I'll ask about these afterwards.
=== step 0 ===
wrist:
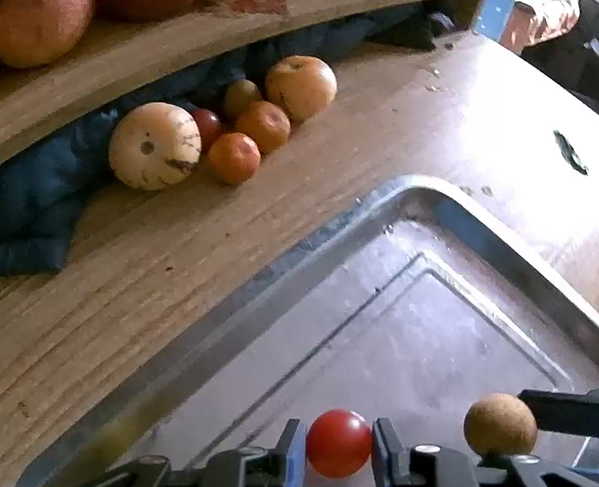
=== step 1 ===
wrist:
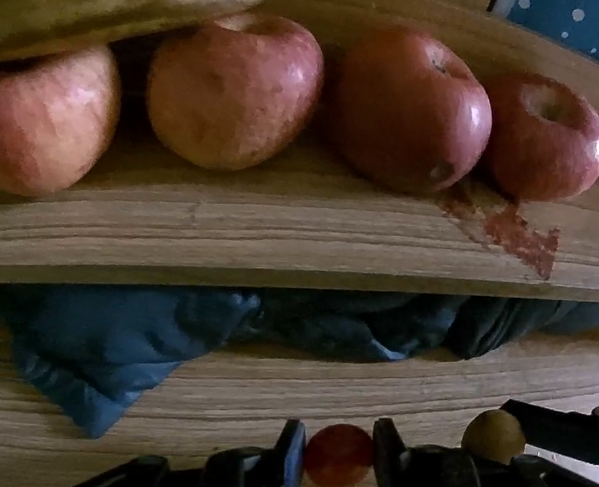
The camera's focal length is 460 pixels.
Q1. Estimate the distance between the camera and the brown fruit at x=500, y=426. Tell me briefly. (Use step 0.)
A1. That's 14 centimetres.

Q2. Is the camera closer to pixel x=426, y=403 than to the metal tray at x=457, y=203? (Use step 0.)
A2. Yes.

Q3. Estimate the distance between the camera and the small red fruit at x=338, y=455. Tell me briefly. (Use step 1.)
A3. That's 13 centimetres.

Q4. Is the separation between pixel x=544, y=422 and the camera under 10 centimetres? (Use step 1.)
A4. No.

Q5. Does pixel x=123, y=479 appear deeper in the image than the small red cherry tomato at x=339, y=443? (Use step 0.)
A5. No.

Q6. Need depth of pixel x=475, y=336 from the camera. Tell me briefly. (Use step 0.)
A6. Roughly 22 centimetres.

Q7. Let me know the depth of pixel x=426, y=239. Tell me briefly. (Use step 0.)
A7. Estimated at 25 centimetres.

